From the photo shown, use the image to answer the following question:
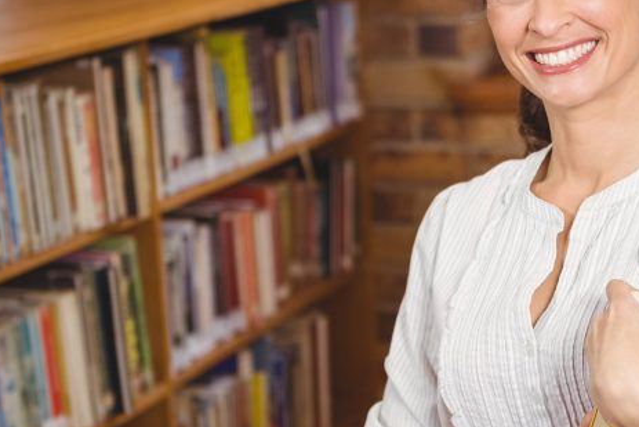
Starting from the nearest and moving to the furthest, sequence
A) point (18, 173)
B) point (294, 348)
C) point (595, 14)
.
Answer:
point (595, 14) < point (18, 173) < point (294, 348)

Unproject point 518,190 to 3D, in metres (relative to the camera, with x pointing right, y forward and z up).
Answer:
(0.22, 1.66, 0.03)

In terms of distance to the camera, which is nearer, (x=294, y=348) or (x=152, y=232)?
(x=152, y=232)

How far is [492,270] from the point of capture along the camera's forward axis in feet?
5.25

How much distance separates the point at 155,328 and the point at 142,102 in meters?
0.40

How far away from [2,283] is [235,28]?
32.3 inches

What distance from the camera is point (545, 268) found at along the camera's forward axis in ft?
5.13

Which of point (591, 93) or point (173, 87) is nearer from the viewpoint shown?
point (591, 93)

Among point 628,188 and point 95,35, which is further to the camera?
point 95,35

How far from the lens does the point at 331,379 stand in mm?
3526

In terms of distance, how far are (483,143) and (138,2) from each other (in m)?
0.88

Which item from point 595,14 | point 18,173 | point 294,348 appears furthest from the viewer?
point 294,348

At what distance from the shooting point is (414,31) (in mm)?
3368

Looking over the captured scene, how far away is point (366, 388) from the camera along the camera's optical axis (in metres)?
3.49

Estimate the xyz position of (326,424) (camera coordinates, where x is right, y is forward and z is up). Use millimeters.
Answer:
(15, 3369, -465)

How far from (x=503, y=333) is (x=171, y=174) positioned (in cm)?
131

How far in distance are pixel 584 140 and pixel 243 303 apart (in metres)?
1.51

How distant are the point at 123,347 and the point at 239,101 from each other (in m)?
0.59

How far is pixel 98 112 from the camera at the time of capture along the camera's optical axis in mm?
2535

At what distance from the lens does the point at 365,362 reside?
3487 mm

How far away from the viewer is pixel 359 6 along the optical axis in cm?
338

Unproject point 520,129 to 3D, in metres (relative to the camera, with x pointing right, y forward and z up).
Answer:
(0.24, 1.82, 0.10)

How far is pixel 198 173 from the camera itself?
2.83 meters
